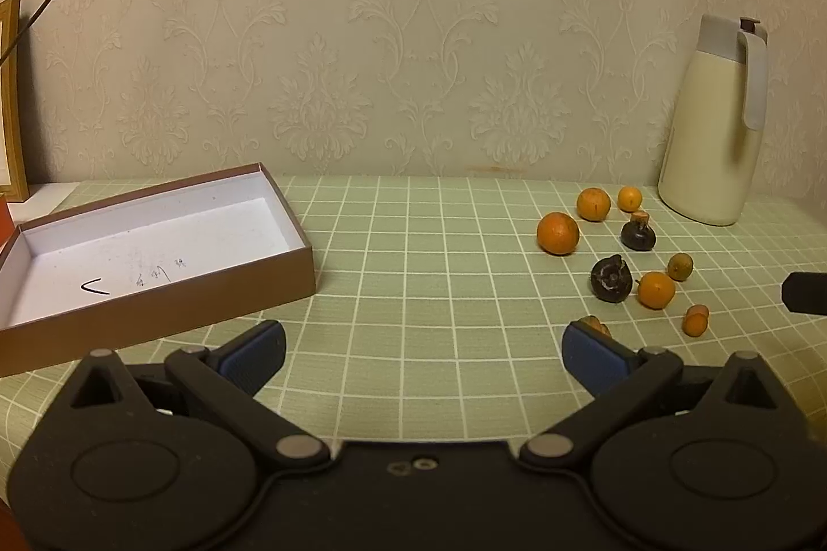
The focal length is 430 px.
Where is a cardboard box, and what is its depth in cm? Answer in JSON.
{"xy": [183, 255], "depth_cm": 36.5}
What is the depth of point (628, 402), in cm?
7.2
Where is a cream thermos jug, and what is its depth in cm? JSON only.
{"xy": [720, 108], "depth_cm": 39.7}
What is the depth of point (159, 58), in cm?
46.7
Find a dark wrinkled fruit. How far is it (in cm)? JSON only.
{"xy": [609, 278], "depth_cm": 33.0}
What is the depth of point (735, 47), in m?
0.363
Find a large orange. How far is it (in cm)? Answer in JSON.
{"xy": [558, 231], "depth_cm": 38.1}
